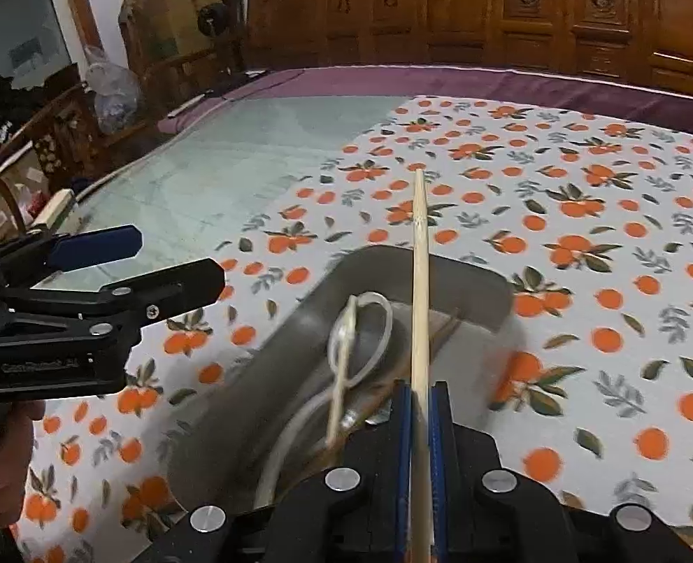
depth of the tray at <464, 272>
[A] 0.168 m
[B] 0.108 m
[C] 0.069 m
[D] 0.262 m
D

Tell me how far into the scene the spot at pixel <57, 308> sits, measured from the camera.
[A] 0.121 m
[B] 0.213 m
A

So how far away from us is the spot at pixel <140, 62> in this picture?
[A] 1.652 m
[B] 2.724 m
[C] 1.002 m
[D] 0.608 m
A

From the camera's point of view, is the spot at pixel <370, 198> more than 0.3 m away?
[A] Yes
[B] No
A

Please determine how far apart the spot at pixel <668, 492> and the tray at <464, 272> are.
[A] 0.110 m
[B] 0.182 m
[C] 0.040 m
[D] 0.066 m
B

So how far is the spot at pixel <175, 296> from the spot at pixel <140, 62>?
[A] 2.032 m
[B] 0.469 m
[C] 0.765 m
[D] 1.247 m
A

